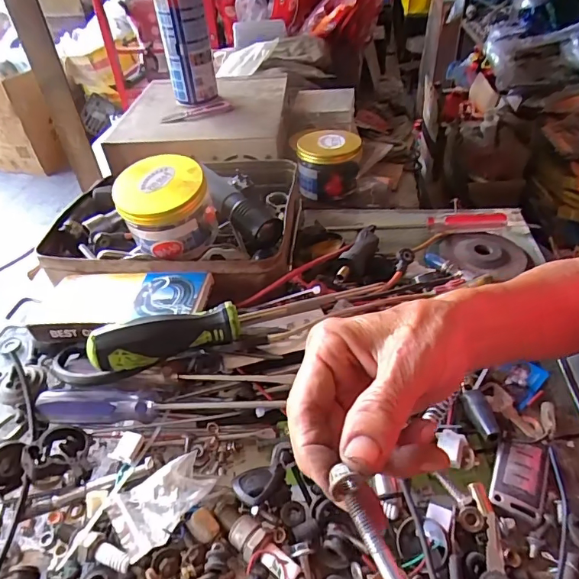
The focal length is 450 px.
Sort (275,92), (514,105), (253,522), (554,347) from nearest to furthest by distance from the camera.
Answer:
(253,522)
(554,347)
(275,92)
(514,105)

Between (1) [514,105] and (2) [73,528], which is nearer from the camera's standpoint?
(2) [73,528]

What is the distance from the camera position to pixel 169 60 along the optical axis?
63.9cm

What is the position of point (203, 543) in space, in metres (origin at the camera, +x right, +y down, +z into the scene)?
(-0.052, 0.155, 0.278)

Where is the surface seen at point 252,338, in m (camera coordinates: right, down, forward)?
(-0.028, 0.038, 0.350)

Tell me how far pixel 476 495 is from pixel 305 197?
41.2 centimetres

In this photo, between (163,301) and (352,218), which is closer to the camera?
(163,301)

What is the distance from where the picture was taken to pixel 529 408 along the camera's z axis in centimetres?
34.9

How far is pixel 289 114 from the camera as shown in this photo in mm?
704

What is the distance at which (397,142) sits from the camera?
0.944 m

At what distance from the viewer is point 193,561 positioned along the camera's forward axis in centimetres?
27.1

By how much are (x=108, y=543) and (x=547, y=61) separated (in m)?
2.088

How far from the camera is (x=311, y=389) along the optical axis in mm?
217

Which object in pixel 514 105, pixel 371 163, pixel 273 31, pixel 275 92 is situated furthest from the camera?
pixel 514 105

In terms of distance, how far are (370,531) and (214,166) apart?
462mm

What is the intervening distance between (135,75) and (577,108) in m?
1.336

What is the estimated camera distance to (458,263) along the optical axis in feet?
1.500

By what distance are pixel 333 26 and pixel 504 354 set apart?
0.972m

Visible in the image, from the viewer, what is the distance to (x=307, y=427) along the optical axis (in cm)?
20.8

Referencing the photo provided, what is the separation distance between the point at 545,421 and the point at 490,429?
0.049 metres

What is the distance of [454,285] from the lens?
41.9cm

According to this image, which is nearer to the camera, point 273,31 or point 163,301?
point 163,301

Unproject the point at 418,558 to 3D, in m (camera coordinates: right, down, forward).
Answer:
(0.075, 0.156, 0.264)
